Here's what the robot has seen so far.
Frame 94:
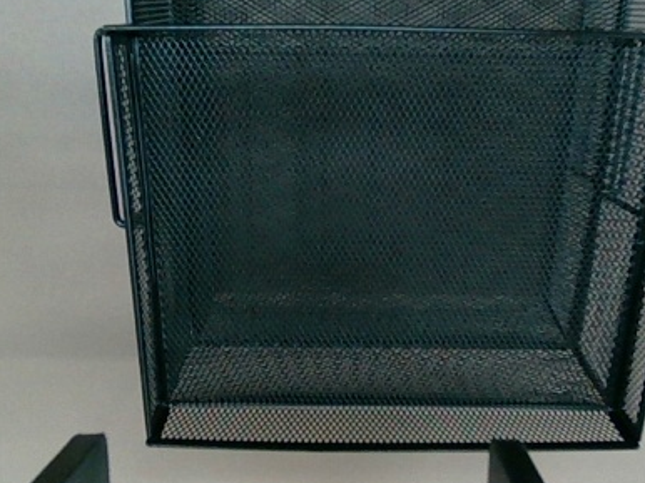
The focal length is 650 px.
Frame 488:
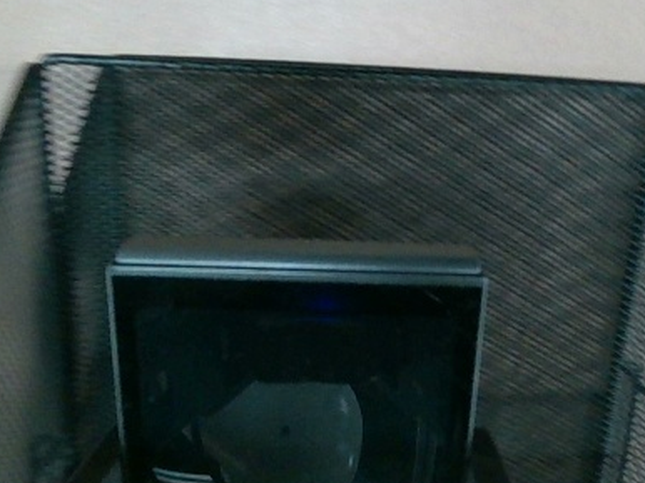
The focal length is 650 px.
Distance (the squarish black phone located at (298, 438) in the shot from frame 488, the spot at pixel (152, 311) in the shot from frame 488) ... 1.5in
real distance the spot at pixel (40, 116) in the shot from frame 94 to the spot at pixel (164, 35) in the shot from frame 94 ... 7.4in
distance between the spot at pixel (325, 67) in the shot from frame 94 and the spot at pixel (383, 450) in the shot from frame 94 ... 9.0in
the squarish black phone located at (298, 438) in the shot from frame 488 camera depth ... 5.3in
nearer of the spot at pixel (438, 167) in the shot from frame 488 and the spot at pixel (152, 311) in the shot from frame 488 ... The spot at pixel (152, 311) in the shot from frame 488
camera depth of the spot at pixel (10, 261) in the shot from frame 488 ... 7.3in
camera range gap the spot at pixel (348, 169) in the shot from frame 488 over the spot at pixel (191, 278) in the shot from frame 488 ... 6.1in
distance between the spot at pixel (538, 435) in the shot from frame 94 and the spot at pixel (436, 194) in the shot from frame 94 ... 6.7in
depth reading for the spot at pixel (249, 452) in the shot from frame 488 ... 5.3in
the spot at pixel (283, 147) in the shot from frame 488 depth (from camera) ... 10.9in
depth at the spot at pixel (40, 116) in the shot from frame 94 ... 16.5in
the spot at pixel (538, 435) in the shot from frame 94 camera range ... 12.9in
